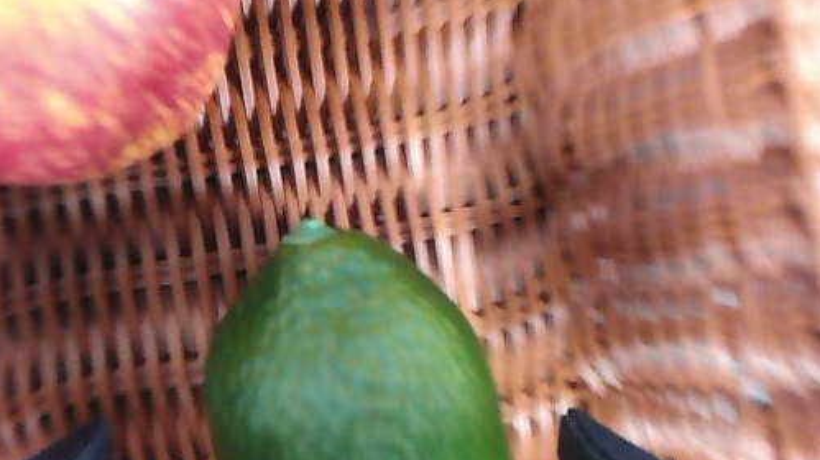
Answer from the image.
To get the tool pointing straight at the wicker basket at pixel (x=492, y=140), which way do I go and by how much in m?
=> right 0.033 m, up 0.036 m
distance gripper fingertips→the red-yellow apple at pixel (x=15, y=9) in m?
=> 0.079 m
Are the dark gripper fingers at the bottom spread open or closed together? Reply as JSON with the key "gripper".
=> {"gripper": "open"}
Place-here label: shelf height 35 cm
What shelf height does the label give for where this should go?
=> The label gives a shelf height of 35 cm.
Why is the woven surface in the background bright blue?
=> It isn't blue; it's brown.
camera to the dark green avocado at pixel (x=368, y=452) distance pls
I need it in m.
=> 0.114 m
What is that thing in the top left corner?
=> It is a round red and yellow fruit that looks like an apple.
